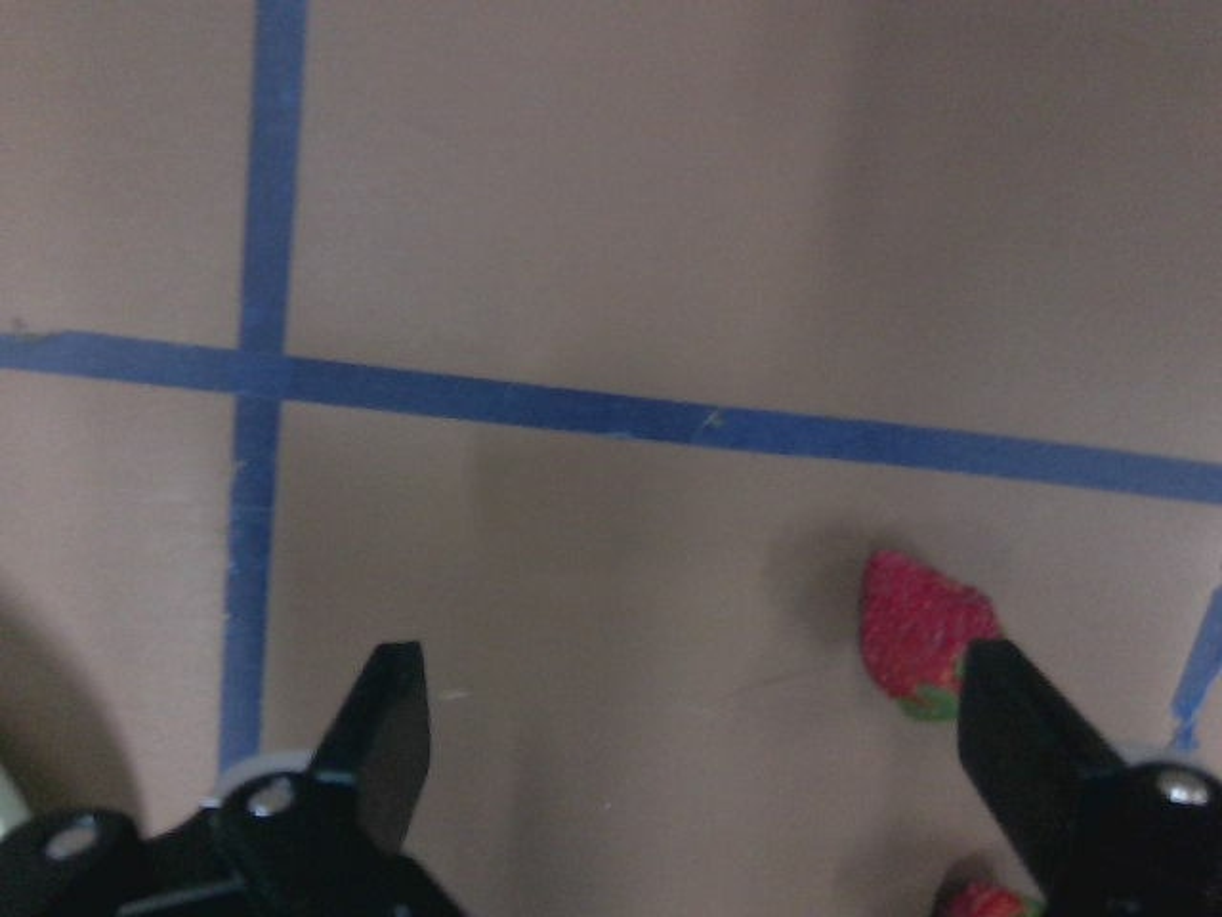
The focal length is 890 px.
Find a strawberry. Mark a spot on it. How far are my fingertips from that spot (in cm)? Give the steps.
Where the fingertips would meet: at (690, 671), depth ~ 15.9 cm
Strawberry: at (923, 619), depth ~ 19.4 cm
Forward = object depth - fingertip depth = 19.4 - 15.9 = 3.5 cm
Right of the fingertips ~ 5.3 cm
Down from the fingertips ~ -0.3 cm
Straight-line distance = sqrt(forward**2 + right**2 + down**2) = sqrt(3.5**2 + 5.3**2 + (-0.3)**2) = 6.4 cm
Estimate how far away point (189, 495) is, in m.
0.198
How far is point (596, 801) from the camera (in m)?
0.227
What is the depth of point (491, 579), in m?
0.208
